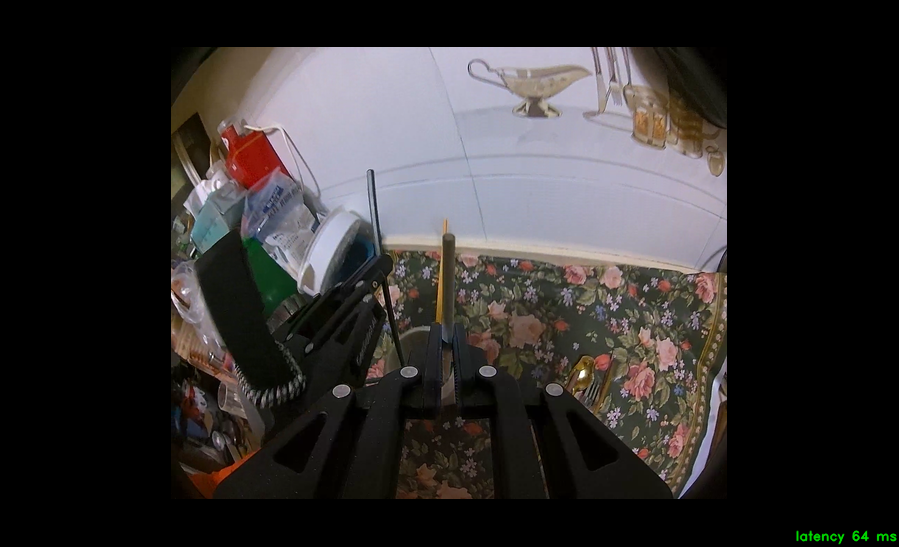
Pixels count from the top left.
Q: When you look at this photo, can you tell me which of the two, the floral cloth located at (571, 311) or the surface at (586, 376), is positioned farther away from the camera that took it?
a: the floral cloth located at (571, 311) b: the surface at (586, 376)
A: a
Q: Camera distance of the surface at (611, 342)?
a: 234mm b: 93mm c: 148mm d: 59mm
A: a
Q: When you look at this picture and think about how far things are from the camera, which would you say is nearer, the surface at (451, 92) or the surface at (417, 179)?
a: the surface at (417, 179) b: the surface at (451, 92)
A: b
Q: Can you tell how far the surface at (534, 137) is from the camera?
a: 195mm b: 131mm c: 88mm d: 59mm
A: a
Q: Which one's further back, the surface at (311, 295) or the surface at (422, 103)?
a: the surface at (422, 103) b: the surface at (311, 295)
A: b
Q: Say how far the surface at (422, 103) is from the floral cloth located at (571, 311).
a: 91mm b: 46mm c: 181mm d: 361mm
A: d
